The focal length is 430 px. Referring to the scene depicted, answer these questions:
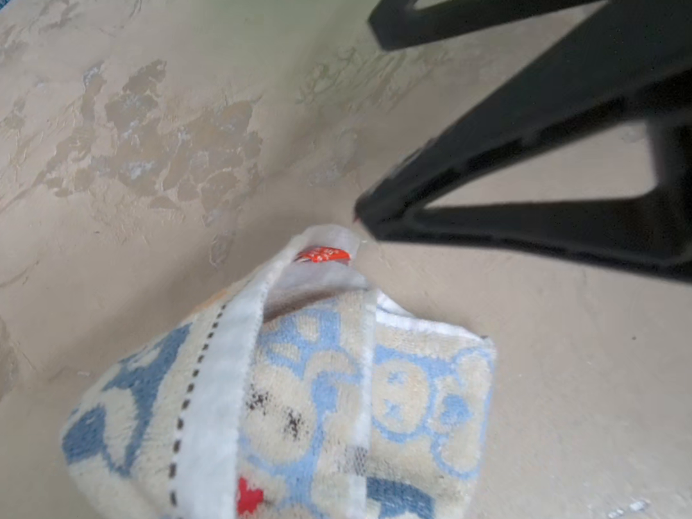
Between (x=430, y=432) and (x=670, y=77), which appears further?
(x=430, y=432)

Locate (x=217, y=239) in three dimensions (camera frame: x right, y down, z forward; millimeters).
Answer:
(-84, -13, 269)

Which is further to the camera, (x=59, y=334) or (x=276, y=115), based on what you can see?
(x=276, y=115)

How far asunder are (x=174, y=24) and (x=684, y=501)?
40.5 centimetres

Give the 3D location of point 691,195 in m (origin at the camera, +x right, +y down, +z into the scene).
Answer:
(0.062, -0.010, 0.103)

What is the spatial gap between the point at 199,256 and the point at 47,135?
0.555 ft

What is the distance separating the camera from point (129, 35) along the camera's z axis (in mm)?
331

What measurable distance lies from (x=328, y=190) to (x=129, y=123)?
0.522ft

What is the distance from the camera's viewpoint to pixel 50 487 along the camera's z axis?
21.4 centimetres

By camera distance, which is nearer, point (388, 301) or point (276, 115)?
point (388, 301)

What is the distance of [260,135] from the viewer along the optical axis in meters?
0.30

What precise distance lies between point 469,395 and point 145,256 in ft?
0.67

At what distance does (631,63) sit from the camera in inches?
3.10

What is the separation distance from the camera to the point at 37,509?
0.21m

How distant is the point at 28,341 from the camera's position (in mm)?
243

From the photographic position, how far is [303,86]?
30.8 cm

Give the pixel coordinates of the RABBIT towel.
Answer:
(310, 414)

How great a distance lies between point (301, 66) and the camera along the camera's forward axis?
0.31 meters

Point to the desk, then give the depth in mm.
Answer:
(38, 188), 283 mm
